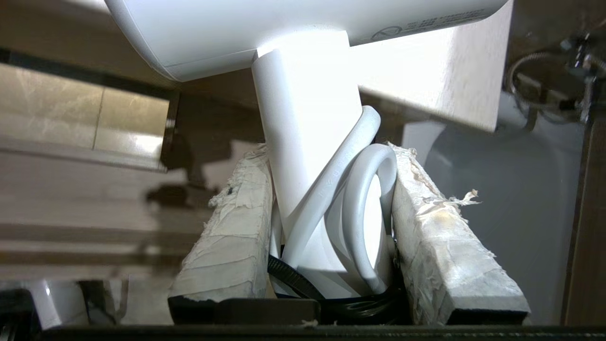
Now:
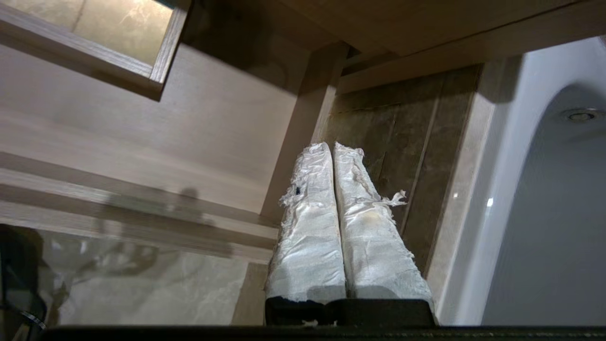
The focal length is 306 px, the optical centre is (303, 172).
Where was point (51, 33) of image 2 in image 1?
[98, 158]
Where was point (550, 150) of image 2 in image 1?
[482, 150]
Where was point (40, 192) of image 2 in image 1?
[107, 253]
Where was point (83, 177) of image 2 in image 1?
[128, 236]
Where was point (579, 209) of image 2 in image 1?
[510, 194]
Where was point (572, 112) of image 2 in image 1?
hidden
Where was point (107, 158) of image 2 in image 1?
[140, 218]
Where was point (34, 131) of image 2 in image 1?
[92, 210]
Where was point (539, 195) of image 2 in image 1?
[482, 185]
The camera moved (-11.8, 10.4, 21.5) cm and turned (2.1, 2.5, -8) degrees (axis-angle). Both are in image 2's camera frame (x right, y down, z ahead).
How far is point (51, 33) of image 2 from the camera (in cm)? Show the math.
Match in image 1: (98, 158)
Lens distortion: small
Corrected for the turn = (98, 158) rotated by (-2.1, -2.5, 8) degrees = (82, 139)
Shift in y = 139 - 33 = 106 px
Pixels from centre = 139 - 172 = -33 px
Depth = (focal length * move down - pixels from centre * move ahead) / shift = (306 * 10.4 - (-33) * 21.5) / 106 = (3182.4 - (-709.5)) / 106 = 3891.9 / 106 = 36.7 cm
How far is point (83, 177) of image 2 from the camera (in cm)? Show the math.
Match in image 1: (128, 236)
Lens distortion: small
Corrected for the turn = (128, 236) rotated by (-2.1, -2.5, 8) degrees = (100, 223)
Shift in y = 223 - 177 = 46 px
Pixels from centre = 223 - 172 = 51 px
Depth = (focal length * move down - pixels from centre * move ahead) / shift = (306 * 10.4 - 51 * 21.5) / 46 = (3182.4 - 1096.5) / 46 = 2085.9 / 46 = 45.3 cm
